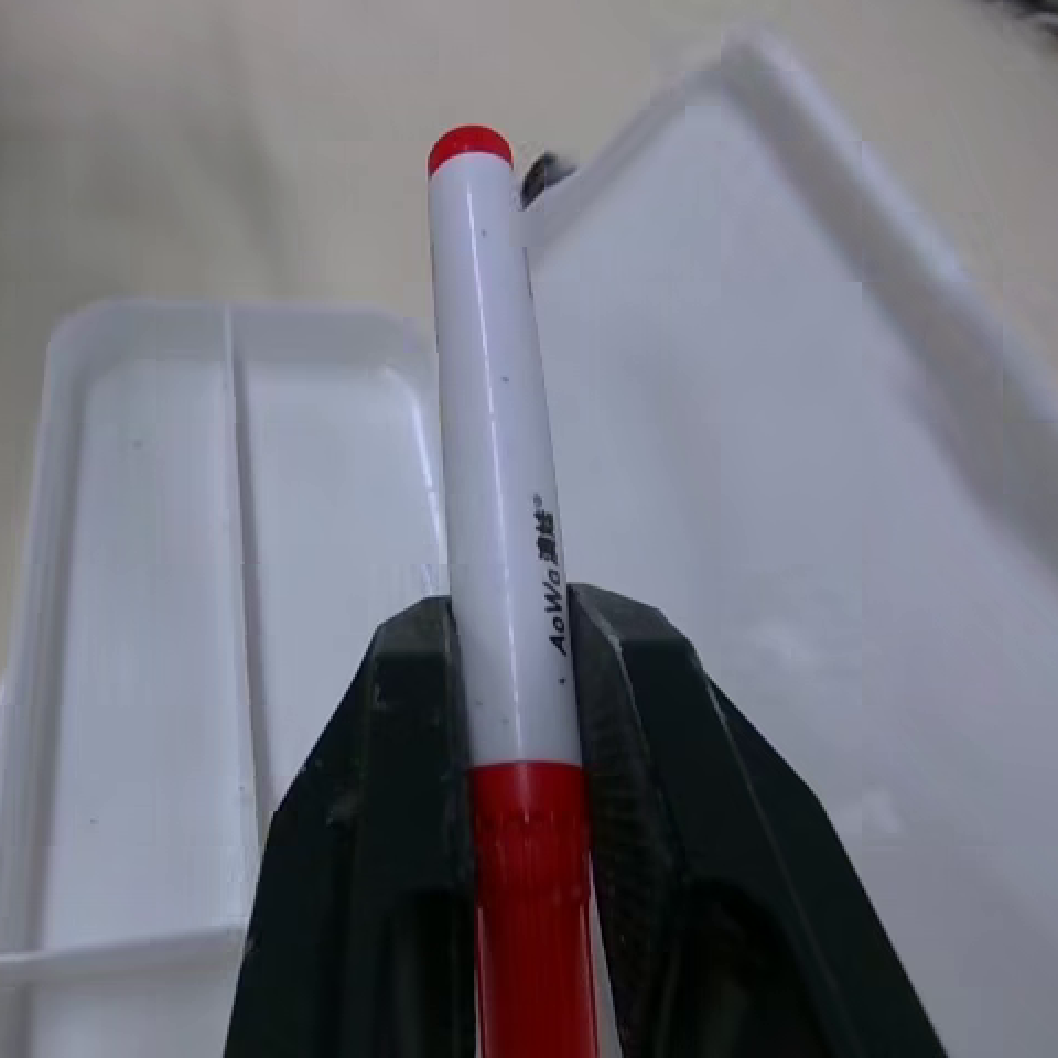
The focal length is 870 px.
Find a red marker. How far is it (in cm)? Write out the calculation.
Location: (494, 441)
Endpoints: (453, 596), (565, 589)
Size in pixels = √((565 - 453)² + (596 - 589)²) = 112 px
True size ≈ 1.2 cm
Depth = focal length × true size / size in pixels = 870 × 1.2 / 112 = 9.3 cm
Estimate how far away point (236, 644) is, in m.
0.170
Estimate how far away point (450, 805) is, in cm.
6.4
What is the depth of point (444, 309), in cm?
10.9
